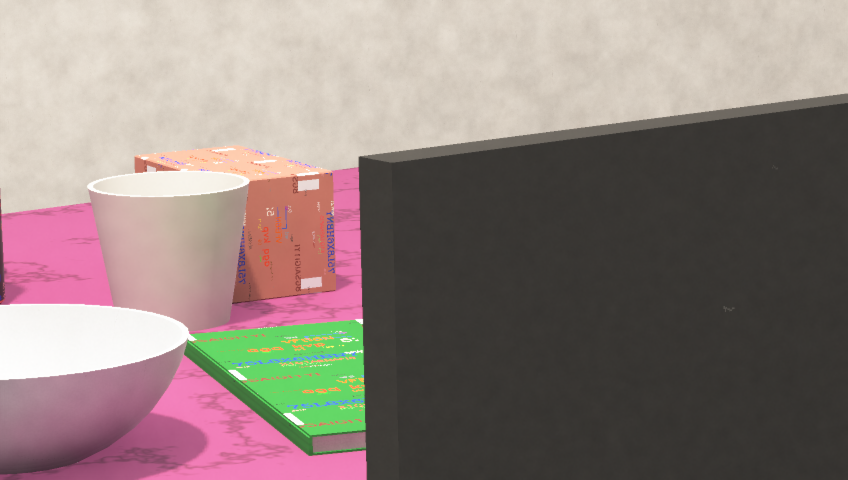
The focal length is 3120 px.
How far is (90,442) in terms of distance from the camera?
1.437 m

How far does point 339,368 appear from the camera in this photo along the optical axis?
5.279ft

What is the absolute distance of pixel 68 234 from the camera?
2.080 metres

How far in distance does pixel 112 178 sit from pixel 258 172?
0.321 feet

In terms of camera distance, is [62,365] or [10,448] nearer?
[10,448]

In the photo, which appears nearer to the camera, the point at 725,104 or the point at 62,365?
the point at 62,365

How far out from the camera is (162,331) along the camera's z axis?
4.975ft

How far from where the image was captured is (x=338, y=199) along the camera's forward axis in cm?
219.7

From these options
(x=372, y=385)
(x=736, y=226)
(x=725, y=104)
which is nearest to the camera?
(x=372, y=385)

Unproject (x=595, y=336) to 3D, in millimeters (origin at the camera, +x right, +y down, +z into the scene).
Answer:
(63, 35, 1140)

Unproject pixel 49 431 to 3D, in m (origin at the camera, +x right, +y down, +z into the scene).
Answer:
(-0.170, 0.087, 1.414)

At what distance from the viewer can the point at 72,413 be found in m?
1.411

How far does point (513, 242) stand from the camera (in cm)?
111.2

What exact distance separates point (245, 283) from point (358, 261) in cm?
14.0

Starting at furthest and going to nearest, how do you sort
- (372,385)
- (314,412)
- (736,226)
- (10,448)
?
(314,412)
(10,448)
(736,226)
(372,385)

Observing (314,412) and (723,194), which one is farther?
(314,412)

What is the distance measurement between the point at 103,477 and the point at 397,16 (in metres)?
3.460

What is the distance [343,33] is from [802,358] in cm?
365.1

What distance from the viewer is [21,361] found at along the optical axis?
5.087 ft

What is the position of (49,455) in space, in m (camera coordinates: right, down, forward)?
(-0.172, 0.099, 1.431)

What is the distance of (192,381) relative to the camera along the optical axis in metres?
1.632

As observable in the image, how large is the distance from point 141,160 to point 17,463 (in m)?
0.515

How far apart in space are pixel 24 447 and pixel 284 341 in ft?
0.930
